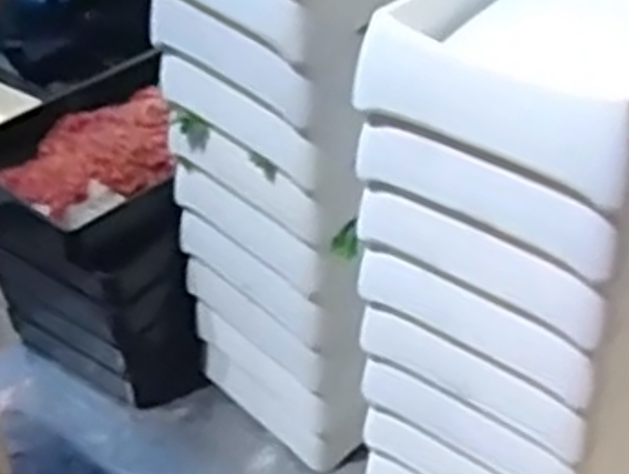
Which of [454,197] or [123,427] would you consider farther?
[123,427]

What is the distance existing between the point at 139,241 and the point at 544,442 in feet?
0.894

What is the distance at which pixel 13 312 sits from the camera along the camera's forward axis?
0.749 metres

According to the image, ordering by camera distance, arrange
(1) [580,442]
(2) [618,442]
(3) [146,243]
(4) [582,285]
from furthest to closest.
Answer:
(3) [146,243] → (2) [618,442] → (1) [580,442] → (4) [582,285]

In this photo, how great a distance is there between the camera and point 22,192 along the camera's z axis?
2.183ft

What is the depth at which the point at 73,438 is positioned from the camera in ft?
2.245

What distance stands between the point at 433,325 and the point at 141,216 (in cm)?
21.4

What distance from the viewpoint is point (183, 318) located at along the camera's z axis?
0.703 m

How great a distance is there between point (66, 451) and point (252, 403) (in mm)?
118

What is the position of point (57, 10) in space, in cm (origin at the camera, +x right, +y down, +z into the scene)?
(-45.2, -39.9, 192.2)

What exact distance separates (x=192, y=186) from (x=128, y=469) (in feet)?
0.599

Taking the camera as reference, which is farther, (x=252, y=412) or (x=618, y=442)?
(x=252, y=412)

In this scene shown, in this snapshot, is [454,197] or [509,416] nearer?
[454,197]

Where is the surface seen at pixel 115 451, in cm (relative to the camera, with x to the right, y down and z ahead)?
(-12.4, 13.4, 68.5)

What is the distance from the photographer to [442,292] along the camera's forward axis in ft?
1.618

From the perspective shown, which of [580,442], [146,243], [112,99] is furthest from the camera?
[112,99]

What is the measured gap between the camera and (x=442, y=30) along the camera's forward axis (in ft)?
1.569

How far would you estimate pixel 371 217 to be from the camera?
0.491m

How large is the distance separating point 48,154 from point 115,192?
0.057 m

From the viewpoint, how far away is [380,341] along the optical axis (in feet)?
1.777

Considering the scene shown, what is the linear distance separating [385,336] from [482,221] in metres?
0.111

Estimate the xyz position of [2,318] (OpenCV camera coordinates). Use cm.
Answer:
(-22.3, 5.8, 78.2)

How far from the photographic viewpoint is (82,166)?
663 mm
